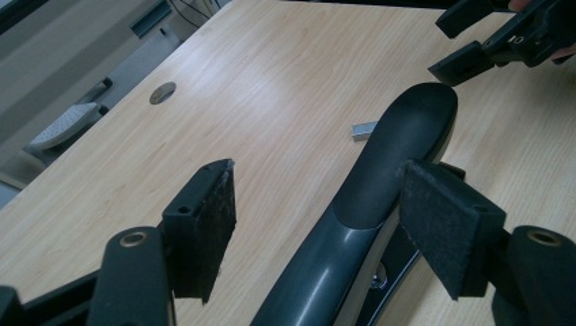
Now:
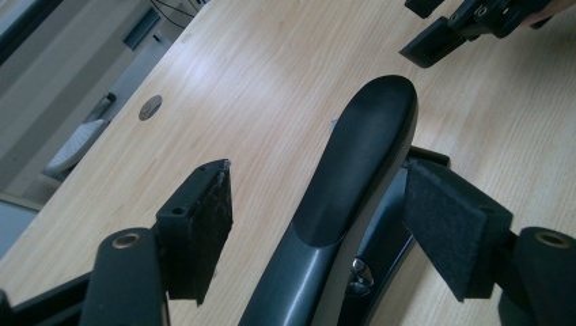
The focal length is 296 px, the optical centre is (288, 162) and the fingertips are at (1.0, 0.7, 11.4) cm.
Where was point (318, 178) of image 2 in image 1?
[360, 167]
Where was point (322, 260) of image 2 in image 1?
[361, 243]
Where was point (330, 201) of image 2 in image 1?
[372, 189]
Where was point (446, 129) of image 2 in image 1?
[462, 146]
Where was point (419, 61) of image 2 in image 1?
[445, 80]
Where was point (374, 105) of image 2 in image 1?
[418, 106]
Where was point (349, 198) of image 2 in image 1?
[391, 188]
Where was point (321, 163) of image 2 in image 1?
[364, 154]
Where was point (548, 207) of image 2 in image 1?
[556, 225]
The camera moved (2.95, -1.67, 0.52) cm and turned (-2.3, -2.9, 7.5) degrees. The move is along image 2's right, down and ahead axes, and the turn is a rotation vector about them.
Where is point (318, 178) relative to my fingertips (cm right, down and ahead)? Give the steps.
Match in image 1: (360, 167)
Lens distortion: small
Without the rotation = (360, 167) rotated by (2.3, 2.9, -7.5) degrees = (375, 145)
Parallax in x = 375 - 318 = 57 px
Pixels from centre = 375 - 288 = 87 px
Depth = (focal length * move right - pixels from centre * move ahead) / parallax = (296 * 2.95 - 87 * 0.52) / 57 = (873.2 - 45.24) / 57 = 827.96 / 57 = 14.5 cm
Right of the camera = (x - centre x) * depth / focal length = (318 - 288) * 14.5 / 296 = 1.5 cm
Down from the camera = (y - centre y) * depth / focal length = (178 - 162) * 14.5 / 296 = 0.8 cm
From the fingertips = (right, down, depth) - fingertips = (1.5, 0.8, 14.5) - (1.0, 0.7, 11.4) = (0.5, 0.1, 3.1) cm
Would the fingertips close on that exact spot? no
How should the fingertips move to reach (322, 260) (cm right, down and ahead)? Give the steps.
Match in image 1: (361, 243)
Lens distortion: small
Without the rotation = (361, 243) rotated by (2.3, 2.9, -7.5) degrees = (386, 220)
Parallax in x = 386 - 322 = 64 px
Pixels from centre = 386 - 288 = 98 px
Depth = (focal length * move right - pixels from centre * move ahead) / parallax = (296 * 2.95 - 98 * 0.52) / 64 = (873.2 - 50.96) / 64 = 822.24 / 64 = 12.8 cm
Right of the camera = (x - centre x) * depth / focal length = (322 - 288) * 12.8 / 296 = 1.5 cm
Down from the camera = (y - centre y) * depth / focal length = (260 - 162) * 12.8 / 296 = 4.2 cm
From the fingertips = (right, down, depth) - fingertips = (1.5, 4.2, 12.8) - (1.0, 0.7, 11.4) = (0.5, 3.5, 1.4) cm
Would the fingertips close on that exact spot? no
